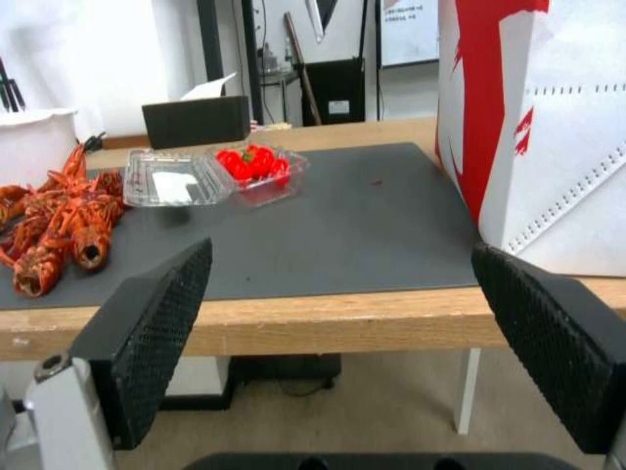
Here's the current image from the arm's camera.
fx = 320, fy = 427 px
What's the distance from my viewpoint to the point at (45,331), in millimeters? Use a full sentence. The range from the camera to the point at (45,331) is 238 millimeters.
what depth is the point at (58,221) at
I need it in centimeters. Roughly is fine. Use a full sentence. In this image, the depth of the point at (58,221) is roughly 31 centimeters.
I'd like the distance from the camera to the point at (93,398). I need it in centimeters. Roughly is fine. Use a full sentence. Relative to the camera, the point at (93,398) sits at a depth of 7 centimeters.
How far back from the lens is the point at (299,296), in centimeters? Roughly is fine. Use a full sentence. Relative to the camera, the point at (299,296) sits at a depth of 24 centimeters.
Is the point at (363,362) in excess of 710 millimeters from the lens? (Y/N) Y.
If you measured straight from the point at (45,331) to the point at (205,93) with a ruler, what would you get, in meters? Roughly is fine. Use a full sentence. Measured in 3D, the distance from the point at (45,331) to the point at (205,93) is 0.61 meters.
